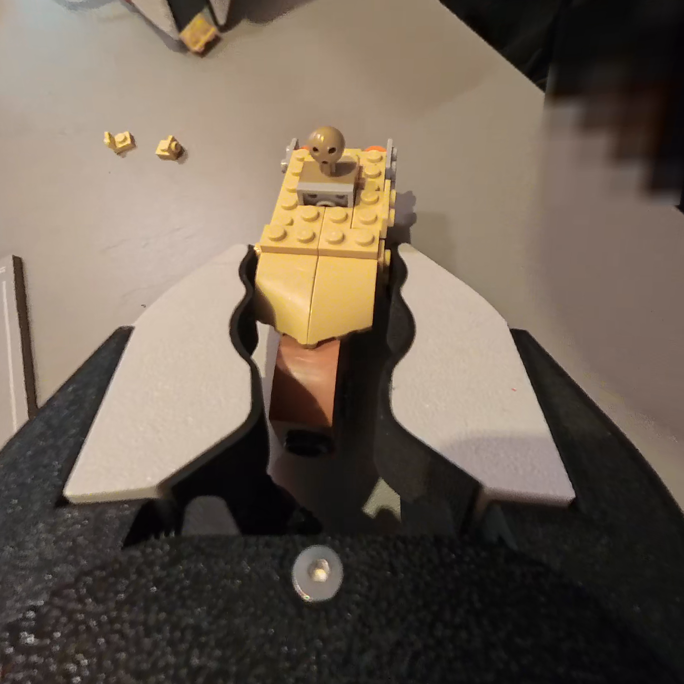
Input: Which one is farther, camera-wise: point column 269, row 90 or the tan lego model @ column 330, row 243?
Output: point column 269, row 90
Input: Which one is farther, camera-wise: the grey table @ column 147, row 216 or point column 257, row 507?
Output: the grey table @ column 147, row 216
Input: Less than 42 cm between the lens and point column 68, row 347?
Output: yes
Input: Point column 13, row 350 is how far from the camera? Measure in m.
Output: 0.174 m
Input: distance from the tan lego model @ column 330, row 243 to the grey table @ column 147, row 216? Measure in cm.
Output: 11.7 cm
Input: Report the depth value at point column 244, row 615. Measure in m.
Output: 0.050 m
